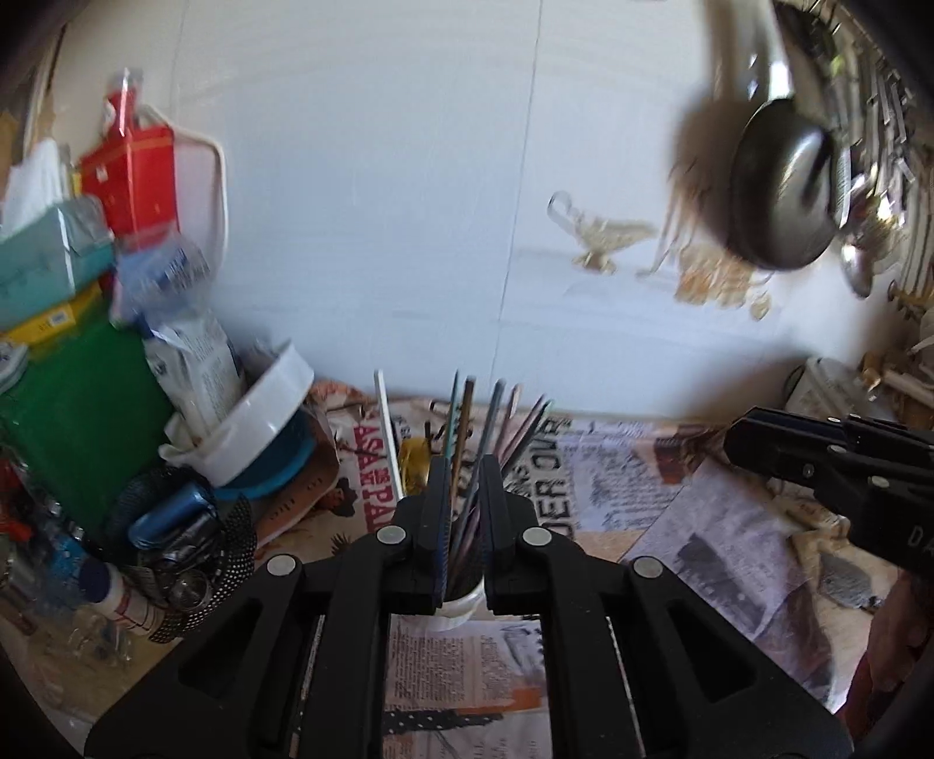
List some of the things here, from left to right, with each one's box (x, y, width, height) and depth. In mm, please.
1. white plastic bag: [144, 311, 102, 134], 250 mm
2. black mesh basket: [149, 497, 108, 146], 257 mm
3. blue bowl: [214, 410, 102, 92], 364 mm

